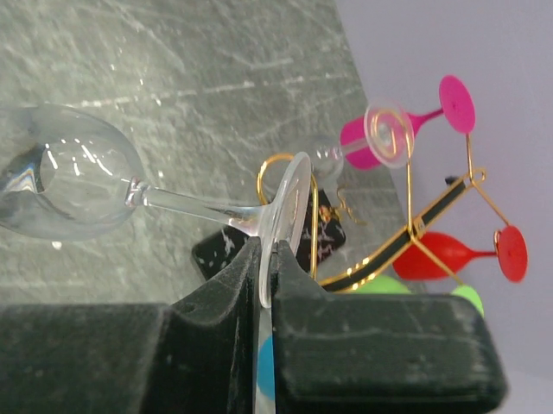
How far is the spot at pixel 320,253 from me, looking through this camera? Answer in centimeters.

~60.3cm.

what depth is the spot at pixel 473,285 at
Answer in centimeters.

~66.6cm.

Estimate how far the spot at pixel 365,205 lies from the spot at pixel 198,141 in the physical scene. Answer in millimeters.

~363mm.

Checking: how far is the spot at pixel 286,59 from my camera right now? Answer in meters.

~0.650m.

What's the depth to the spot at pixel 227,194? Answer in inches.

~21.5in.

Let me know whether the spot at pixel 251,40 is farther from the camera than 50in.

No.

